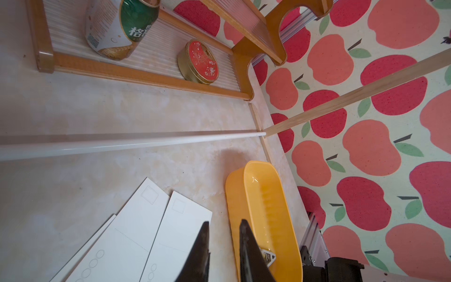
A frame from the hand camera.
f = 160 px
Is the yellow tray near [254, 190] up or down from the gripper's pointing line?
Down

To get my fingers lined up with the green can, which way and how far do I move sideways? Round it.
Left: 0.12 m

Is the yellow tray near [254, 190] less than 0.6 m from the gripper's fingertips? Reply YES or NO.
YES

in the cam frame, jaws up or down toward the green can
Up

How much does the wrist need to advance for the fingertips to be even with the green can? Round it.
0.17 m

